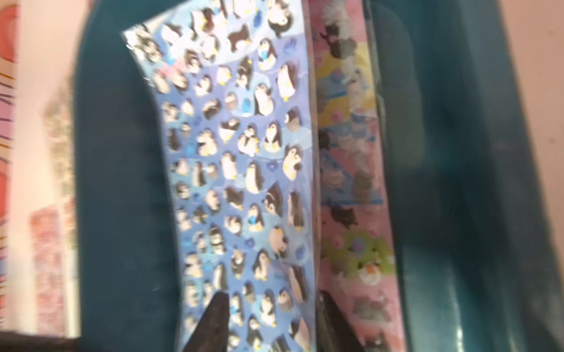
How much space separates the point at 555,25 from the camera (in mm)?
93

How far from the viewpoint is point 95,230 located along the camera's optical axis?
14.4 centimetres

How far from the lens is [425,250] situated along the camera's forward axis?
0.12 meters

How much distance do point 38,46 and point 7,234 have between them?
0.28 meters

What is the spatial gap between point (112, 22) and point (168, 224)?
10.2 centimetres

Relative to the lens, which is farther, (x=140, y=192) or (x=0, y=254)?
(x=0, y=254)

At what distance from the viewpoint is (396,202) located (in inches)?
4.67

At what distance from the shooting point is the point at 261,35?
0.360ft

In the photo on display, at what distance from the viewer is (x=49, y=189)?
1.122 feet

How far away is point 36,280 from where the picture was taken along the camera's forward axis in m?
0.38

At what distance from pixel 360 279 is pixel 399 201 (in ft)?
0.12

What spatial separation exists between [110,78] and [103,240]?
0.08 metres

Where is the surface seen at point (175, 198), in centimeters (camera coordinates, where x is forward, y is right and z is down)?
(16.0, -6.0, 1.1)

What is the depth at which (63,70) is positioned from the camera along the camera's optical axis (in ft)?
1.03

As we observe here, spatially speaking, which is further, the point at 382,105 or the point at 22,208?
the point at 22,208

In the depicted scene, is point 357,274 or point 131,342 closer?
point 357,274

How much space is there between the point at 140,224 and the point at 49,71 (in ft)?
1.04

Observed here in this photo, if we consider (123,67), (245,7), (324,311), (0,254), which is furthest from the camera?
(0,254)

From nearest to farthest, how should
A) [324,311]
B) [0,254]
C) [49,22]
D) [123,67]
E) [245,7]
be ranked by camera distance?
[324,311] → [245,7] → [123,67] → [49,22] → [0,254]

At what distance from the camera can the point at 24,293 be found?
1.324 ft

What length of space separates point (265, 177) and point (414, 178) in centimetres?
6.0

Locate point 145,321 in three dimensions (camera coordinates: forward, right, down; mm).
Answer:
(157, -72, 71)

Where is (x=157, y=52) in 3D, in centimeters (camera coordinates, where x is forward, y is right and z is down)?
(13.5, -6.2, -5.7)
